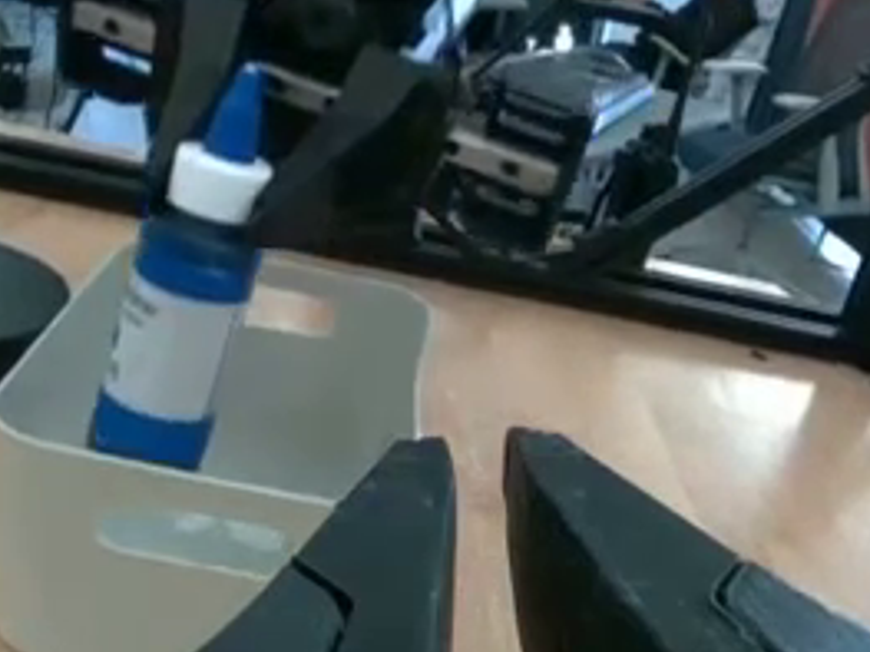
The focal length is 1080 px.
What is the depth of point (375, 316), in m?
0.468
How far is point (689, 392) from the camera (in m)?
0.654
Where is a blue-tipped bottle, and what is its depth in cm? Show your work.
Location: (196, 263)
Edges: (142, 458), (249, 69)
Size in pixels = √((249 - 142)² + (458 - 69)²) = 403 px
Physical size ≈ 11.1 cm
Distance = focal length × physical size / size in pixels = 1080 × 11.1 / 403 = 29.7 cm
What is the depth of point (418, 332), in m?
0.467
